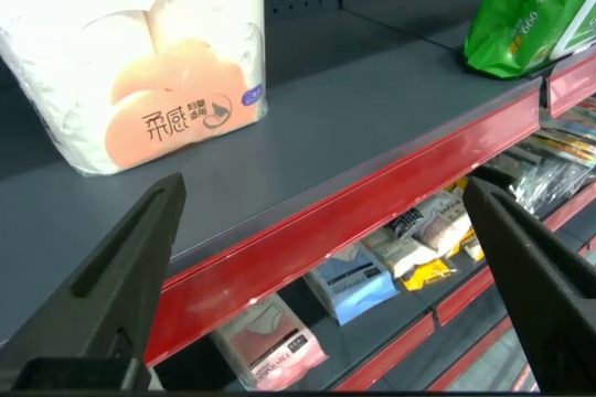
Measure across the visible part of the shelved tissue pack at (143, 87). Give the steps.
Physical size ≈ 15.7 cm
Edges: (21, 87), (264, 87)
Size in pixels = 264 - 21 = 243 px
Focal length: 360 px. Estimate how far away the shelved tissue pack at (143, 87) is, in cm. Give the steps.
Depth = focal length * physical size / size in pixels = 360 * 15.7 / 243 = 23.3 cm
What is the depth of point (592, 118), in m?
1.02
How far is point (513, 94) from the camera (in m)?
0.33
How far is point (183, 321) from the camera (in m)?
0.21
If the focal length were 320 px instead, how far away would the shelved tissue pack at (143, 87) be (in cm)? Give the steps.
Depth = focal length * physical size / size in pixels = 320 * 15.7 / 243 = 20.7 cm
